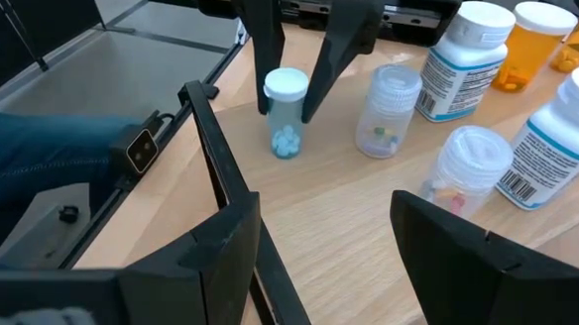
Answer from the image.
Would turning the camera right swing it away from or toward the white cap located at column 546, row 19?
toward
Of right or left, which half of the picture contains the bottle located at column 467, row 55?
right
